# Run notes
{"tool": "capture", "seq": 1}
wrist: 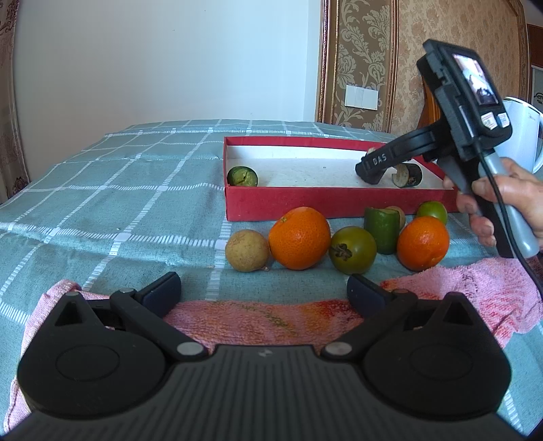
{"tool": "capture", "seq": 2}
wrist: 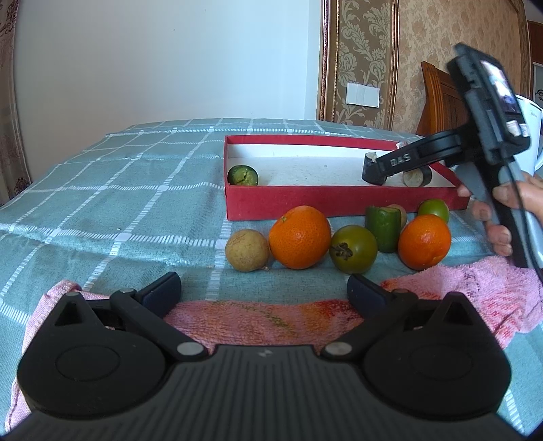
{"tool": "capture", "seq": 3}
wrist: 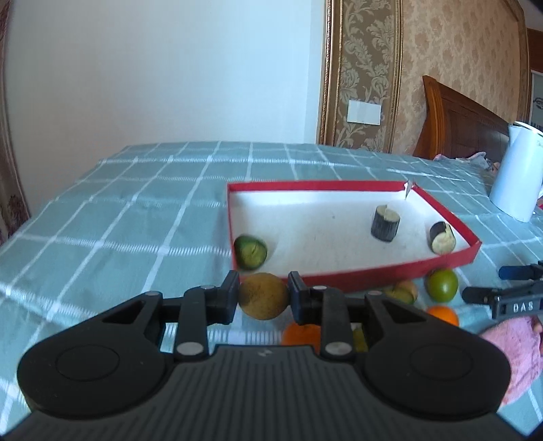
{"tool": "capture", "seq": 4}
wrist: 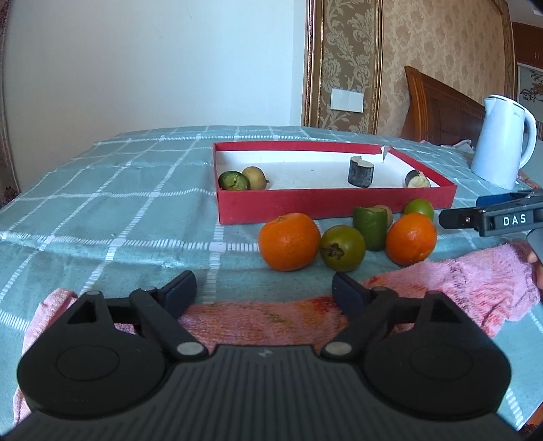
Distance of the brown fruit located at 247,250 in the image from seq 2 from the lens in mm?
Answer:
157 mm
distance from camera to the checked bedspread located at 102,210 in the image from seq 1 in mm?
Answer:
229 mm
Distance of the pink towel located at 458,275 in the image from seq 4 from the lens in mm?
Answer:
143 mm
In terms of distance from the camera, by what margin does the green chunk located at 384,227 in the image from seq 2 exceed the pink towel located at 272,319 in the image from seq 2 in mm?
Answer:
64 mm
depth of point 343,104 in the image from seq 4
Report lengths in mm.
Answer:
951 mm
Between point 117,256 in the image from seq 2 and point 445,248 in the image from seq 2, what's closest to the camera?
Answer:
point 445,248 in the image from seq 2
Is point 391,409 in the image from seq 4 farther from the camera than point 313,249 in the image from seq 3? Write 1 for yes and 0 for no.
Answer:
0
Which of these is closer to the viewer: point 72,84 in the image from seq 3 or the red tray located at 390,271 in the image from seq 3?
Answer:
the red tray located at 390,271 in the image from seq 3
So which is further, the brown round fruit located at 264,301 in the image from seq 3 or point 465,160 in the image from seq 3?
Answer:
point 465,160 in the image from seq 3
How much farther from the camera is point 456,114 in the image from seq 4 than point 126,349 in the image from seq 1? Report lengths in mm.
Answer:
1126 mm
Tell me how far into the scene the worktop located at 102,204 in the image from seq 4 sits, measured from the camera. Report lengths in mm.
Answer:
256 mm
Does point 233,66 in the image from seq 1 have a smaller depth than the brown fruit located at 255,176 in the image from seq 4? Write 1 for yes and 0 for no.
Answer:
0
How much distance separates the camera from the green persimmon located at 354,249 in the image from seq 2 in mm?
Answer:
155 mm
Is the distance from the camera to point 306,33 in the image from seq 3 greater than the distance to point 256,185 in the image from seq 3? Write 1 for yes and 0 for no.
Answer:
1
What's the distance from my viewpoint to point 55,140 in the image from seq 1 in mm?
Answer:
713 mm
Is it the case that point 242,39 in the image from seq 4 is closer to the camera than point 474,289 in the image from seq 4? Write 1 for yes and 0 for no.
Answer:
0
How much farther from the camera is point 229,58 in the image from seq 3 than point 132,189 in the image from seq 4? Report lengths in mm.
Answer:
457 mm
